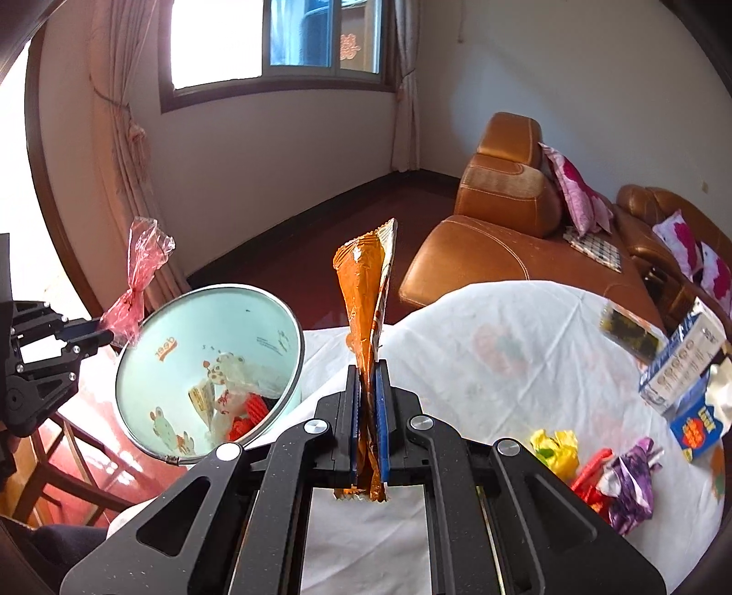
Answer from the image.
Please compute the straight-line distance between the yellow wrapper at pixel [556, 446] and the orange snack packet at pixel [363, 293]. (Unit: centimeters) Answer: 17.4 cm
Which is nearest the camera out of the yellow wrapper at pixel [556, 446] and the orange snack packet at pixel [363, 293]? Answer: the orange snack packet
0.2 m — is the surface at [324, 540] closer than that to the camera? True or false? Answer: true
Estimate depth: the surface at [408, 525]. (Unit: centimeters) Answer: 13.7 cm
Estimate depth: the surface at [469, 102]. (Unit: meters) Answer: 1.859 m
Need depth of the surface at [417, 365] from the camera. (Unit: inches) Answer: 9.1 in
